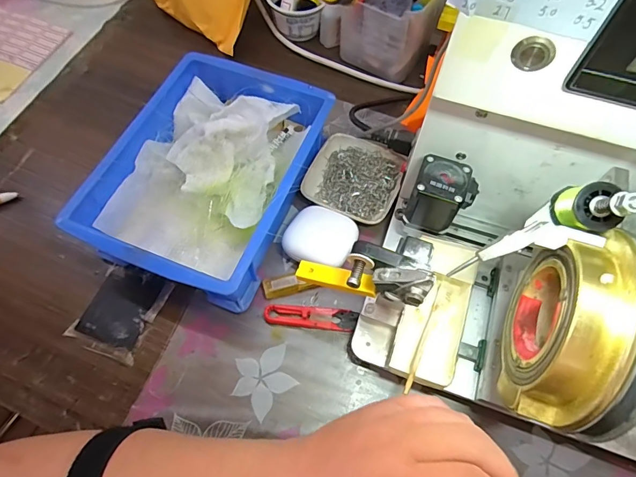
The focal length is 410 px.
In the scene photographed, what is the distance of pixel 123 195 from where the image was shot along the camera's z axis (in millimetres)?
415

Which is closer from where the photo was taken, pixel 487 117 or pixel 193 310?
pixel 487 117

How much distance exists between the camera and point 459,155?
0.354 m

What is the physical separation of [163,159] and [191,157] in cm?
3.2

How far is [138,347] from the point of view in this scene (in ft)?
1.271

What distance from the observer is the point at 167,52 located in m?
0.581

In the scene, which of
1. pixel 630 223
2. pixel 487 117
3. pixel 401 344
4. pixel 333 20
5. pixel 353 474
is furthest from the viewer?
pixel 333 20

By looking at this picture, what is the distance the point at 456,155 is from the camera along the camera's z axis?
0.356m

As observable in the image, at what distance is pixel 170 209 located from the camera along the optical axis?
1.382 ft

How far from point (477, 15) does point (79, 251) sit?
424mm

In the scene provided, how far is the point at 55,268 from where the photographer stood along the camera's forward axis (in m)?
0.437

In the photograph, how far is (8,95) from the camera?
536 mm

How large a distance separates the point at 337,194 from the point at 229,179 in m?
0.119

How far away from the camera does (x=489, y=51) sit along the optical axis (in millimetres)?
230

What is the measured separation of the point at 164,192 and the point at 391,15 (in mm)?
318

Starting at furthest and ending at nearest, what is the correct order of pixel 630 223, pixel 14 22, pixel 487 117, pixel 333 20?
pixel 14 22 > pixel 333 20 > pixel 487 117 > pixel 630 223

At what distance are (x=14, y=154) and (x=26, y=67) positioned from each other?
0.466 ft

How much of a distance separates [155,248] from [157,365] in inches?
4.46

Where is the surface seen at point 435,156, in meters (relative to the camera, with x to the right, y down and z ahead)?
(0.101, -0.070, 0.355)

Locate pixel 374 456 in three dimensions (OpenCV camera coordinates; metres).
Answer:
(0.026, 0.100, 0.189)

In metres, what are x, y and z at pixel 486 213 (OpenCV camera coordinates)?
(0.166, -0.025, 0.407)

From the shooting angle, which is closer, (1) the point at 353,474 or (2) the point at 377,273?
(1) the point at 353,474

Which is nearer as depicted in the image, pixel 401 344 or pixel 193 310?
pixel 401 344
